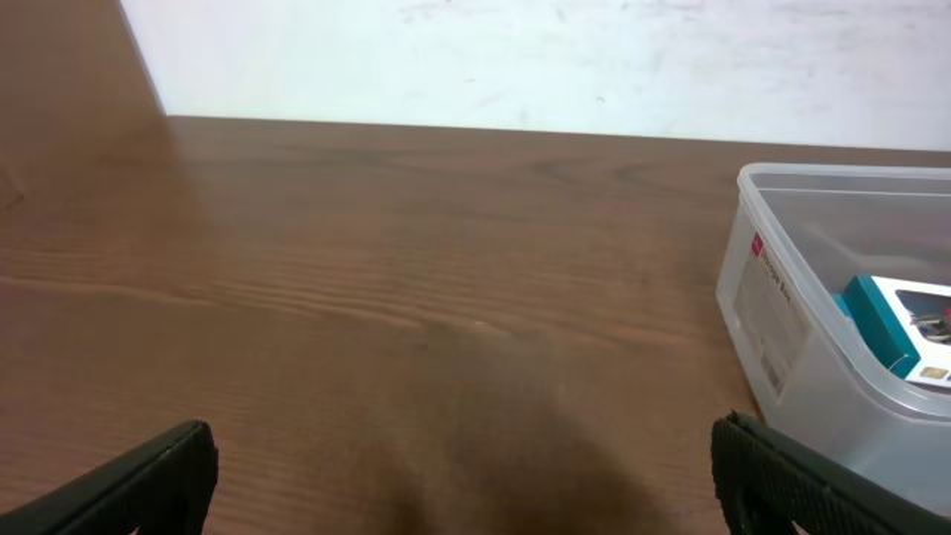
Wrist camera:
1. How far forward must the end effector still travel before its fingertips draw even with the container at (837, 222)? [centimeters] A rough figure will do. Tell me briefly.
About 24 cm, forward only.
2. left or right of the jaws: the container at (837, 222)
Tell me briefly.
My answer: right.
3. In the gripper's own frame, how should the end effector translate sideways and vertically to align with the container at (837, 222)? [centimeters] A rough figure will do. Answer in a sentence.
Move 24 cm right and 4 cm down.
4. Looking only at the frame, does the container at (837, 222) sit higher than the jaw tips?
Yes.
